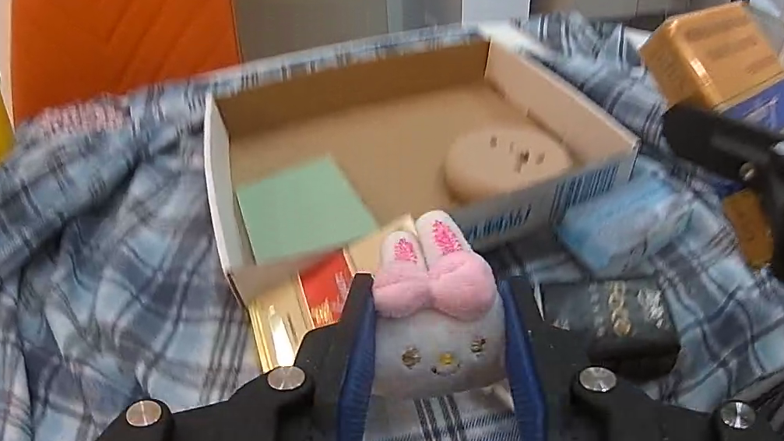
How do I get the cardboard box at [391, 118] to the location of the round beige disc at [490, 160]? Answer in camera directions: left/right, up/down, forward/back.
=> right: 6.9 cm, down: 3.4 cm and back: 7.1 cm
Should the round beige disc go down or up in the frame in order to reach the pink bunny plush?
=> down
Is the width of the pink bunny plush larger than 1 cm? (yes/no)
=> yes
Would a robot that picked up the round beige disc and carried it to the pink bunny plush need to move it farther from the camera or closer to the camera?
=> closer
